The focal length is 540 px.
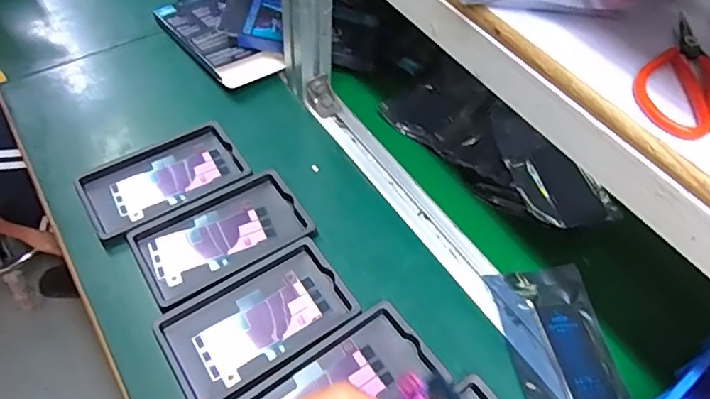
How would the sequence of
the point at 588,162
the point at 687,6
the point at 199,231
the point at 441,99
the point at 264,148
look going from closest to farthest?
the point at 588,162 → the point at 687,6 → the point at 199,231 → the point at 264,148 → the point at 441,99

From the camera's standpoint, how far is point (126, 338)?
0.457 m

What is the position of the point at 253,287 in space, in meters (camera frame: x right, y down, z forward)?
(-0.093, 0.080, 0.491)

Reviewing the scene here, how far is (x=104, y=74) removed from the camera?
642mm

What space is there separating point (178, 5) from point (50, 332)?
32.38 inches

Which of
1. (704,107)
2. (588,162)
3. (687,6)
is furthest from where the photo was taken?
(687,6)

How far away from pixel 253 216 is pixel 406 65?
277 millimetres

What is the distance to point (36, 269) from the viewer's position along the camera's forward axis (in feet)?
3.889

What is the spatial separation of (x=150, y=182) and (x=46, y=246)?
779 mm

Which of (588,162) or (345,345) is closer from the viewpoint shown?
(588,162)

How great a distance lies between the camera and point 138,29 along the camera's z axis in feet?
2.338

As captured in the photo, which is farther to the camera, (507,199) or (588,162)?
(507,199)

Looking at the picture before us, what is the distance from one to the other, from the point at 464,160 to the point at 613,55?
0.741 feet

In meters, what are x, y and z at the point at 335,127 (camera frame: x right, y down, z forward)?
(-0.023, -0.084, 0.626)

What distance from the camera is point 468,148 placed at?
1.969ft

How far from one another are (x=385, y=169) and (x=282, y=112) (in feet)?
0.456

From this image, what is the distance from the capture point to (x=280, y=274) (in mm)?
500

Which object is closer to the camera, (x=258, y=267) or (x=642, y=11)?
(x=642, y=11)

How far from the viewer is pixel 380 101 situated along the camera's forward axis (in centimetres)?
67.2

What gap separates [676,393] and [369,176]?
341 millimetres

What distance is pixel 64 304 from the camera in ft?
3.954

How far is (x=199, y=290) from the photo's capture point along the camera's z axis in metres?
0.475

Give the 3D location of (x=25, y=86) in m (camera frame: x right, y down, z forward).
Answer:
(-0.388, -0.133, 0.631)
